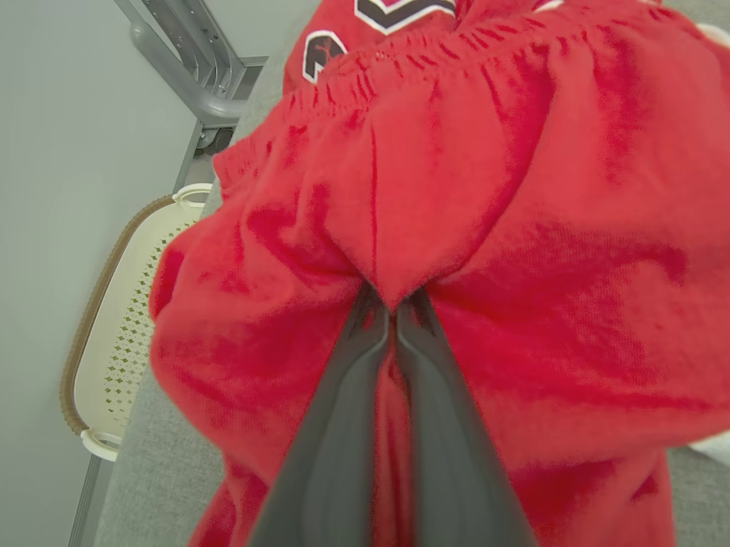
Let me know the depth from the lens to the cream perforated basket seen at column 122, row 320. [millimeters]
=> I'd say 473 millimeters.
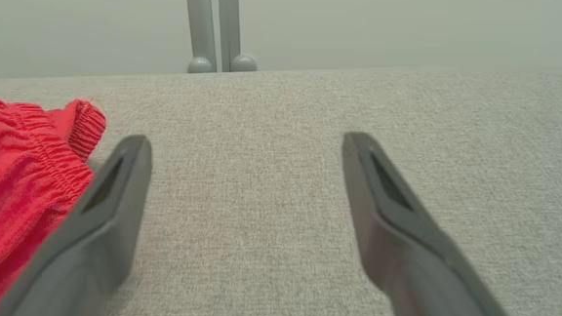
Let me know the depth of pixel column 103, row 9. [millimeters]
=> I'd say 684 millimeters.
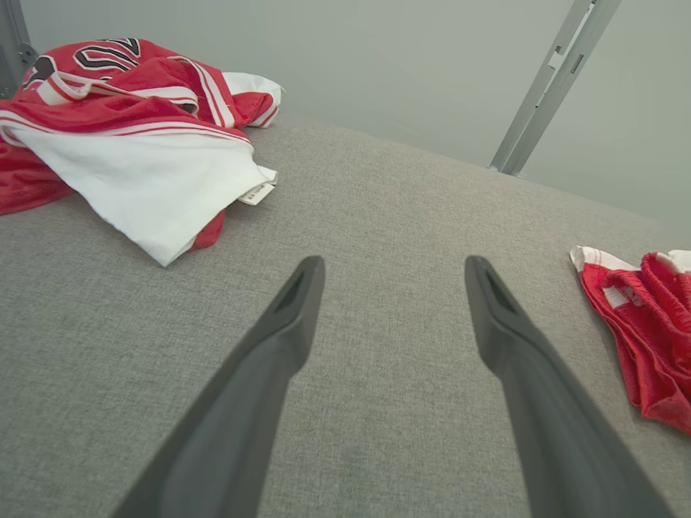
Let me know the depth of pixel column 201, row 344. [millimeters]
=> I'd say 193 millimeters.
